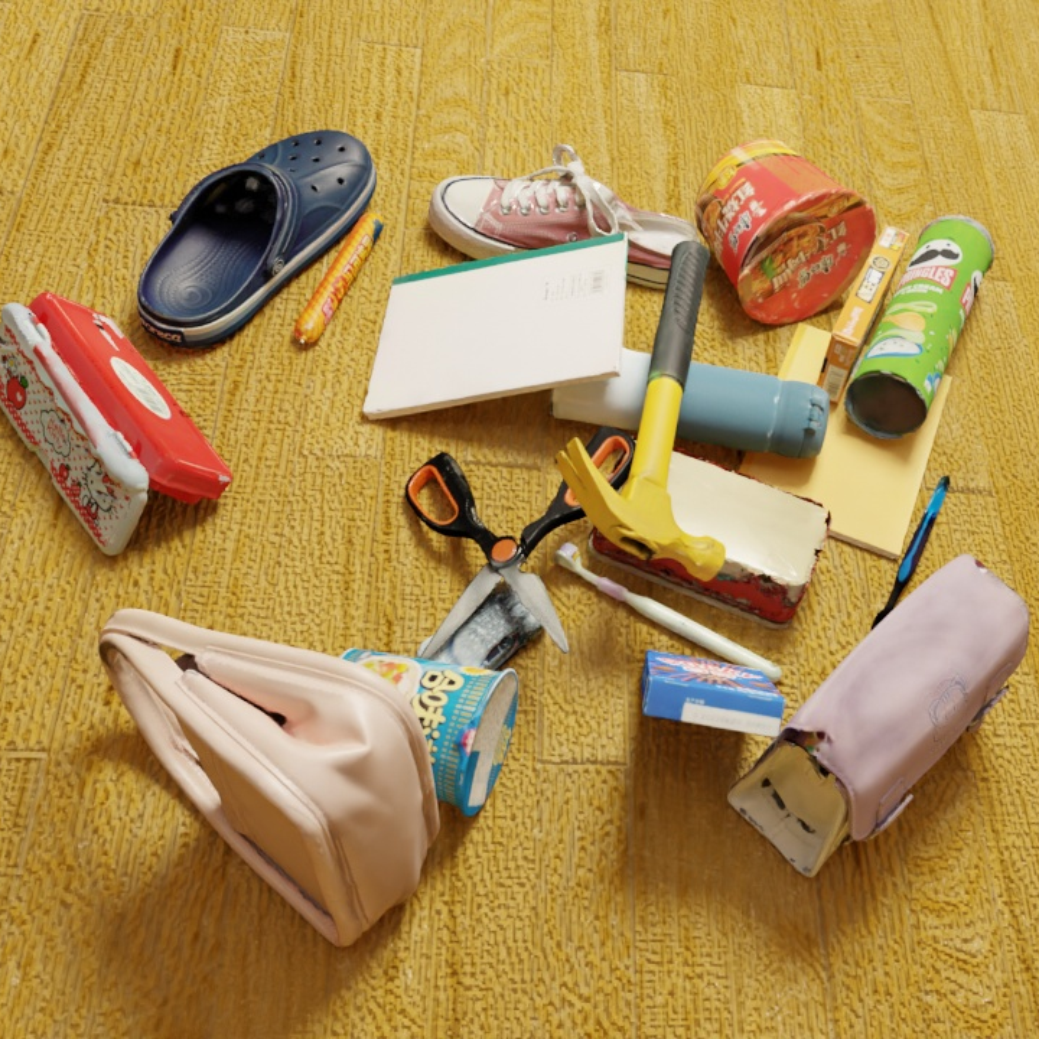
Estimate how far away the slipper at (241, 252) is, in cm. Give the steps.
Edge pixels: (143, 325), (353, 135)
Real size across the view ≈ 23.0 cm
Apparent size = √((353 - 143)² + (325 - 135)²) = 283 px
Focal length ≈ 1320 px
Depth = focal length · real size / apparent size = 1320 · 23.0 / 283 = 107.3 cm
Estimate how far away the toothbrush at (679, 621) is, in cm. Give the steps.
Edge pixels: (558, 551), (778, 681)
Real size across the view ≈ 18.9 cm
Apparent size = √((778 - 558)² + (681 - 551)²) = 256 px
Depth = focal length · real size / apparent size = 1320 · 18.9 / 256 = 97.5 cm
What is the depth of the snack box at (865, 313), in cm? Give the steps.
Edge pixels: (898, 228), (824, 387)
Real size across the view ≈ 15.0 cm
Apparent size = √((898 - 824)² + (387 - 228)²) = 175 px
Depth = focal length · real size / apparent size = 1320 · 15.0 / 175 = 113.1 cm
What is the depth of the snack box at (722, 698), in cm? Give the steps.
Edge pixels: (641, 681), (784, 706)
Real size across the view ≈ 9.6 cm
Apparent size = √((784 - 641)² + (706 - 681)²) = 145 px
Depth = focal length · real size / apparent size = 1320 · 9.6 / 145 = 87.4 cm
